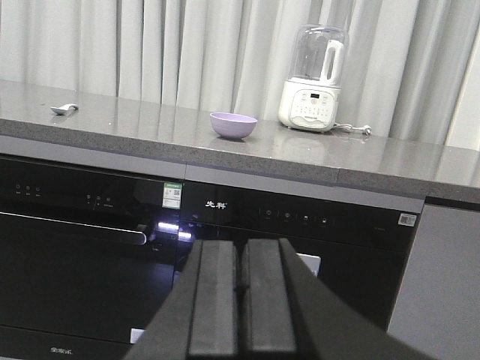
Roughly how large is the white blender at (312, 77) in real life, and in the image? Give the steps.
Real size ≈ 36.2 cm
Edge pixels: (304, 129), (322, 25)
Size in pixels = sqrt((322 - 304)^2 + (129 - 25)^2) = 106 px
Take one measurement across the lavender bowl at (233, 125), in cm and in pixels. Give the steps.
Real size ≈ 11.2 cm
Edge pixels: (212, 123), (253, 128)
Size in pixels = sqrt((253 - 212)^2 + (128 - 123)^2) = 41 px
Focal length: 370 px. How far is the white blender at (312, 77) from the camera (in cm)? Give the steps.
Distance from the camera = focal length * real size / size in pixels = 370 * 36.2 / 106 = 126.4 cm
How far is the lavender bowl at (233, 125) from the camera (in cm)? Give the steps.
Distance from the camera = focal length * real size / size in pixels = 370 * 11.2 / 41 = 101.1 cm
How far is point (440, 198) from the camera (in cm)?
91.5
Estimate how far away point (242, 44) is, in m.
1.459
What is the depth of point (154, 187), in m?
0.924
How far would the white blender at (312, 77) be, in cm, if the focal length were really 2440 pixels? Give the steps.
Distance from the camera = focal length * real size / size in pixels = 2440 * 36.2 / 106 = 833.3 cm
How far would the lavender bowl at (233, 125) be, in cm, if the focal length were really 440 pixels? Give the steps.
Distance from the camera = focal length * real size / size in pixels = 440 * 11.2 / 41 = 120.2 cm
